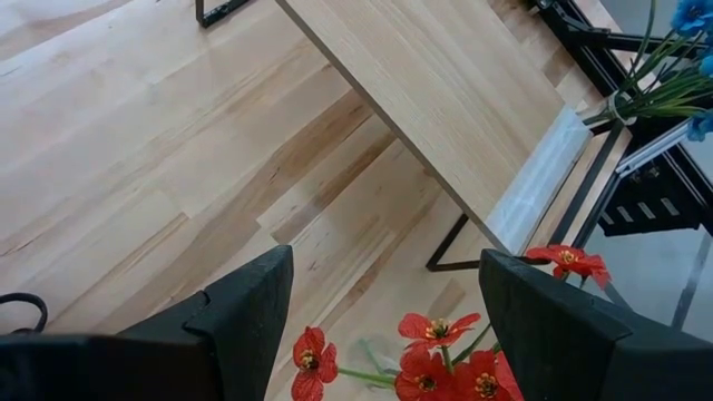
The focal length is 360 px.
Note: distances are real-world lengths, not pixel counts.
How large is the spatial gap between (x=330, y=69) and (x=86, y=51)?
10.22 inches

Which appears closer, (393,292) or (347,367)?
(347,367)

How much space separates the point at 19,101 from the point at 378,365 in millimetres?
443

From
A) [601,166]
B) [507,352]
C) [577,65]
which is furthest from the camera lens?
[577,65]

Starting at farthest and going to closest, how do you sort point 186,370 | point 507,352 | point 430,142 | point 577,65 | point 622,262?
1. point 622,262
2. point 577,65
3. point 430,142
4. point 507,352
5. point 186,370

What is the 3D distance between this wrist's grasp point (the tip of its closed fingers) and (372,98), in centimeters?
22.1

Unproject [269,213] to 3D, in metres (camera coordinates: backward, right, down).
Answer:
(-0.397, -0.098, 0.011)

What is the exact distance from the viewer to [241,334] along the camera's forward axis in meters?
0.067

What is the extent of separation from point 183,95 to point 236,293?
0.380 metres

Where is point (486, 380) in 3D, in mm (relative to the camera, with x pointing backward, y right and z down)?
(-172, 61, 85)

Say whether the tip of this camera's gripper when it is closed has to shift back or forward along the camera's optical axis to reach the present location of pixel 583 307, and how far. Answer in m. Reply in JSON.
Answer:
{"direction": "back", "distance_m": 0.039}

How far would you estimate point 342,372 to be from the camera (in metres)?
0.389

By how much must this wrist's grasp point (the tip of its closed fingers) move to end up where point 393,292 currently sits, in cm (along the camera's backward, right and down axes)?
(-32.5, 3.2, 8.8)

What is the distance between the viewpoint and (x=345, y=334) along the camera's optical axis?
0.402m

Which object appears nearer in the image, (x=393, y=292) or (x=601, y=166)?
(x=601, y=166)

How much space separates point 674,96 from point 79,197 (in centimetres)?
63.2

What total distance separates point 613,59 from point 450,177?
0.564 meters

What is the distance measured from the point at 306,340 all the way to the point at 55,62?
0.381 m

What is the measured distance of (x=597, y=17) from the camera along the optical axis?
2.275ft

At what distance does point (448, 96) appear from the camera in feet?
1.099

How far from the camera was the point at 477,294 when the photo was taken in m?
0.478

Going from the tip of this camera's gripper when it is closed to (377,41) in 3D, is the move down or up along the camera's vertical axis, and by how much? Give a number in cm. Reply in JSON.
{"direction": "up", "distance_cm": 16.1}

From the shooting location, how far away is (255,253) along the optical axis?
38.3cm

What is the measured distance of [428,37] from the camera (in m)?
0.340

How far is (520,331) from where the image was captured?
0.284ft

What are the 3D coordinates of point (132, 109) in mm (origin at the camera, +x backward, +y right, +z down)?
(-365, -231, -96)

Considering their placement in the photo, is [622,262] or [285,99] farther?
[622,262]
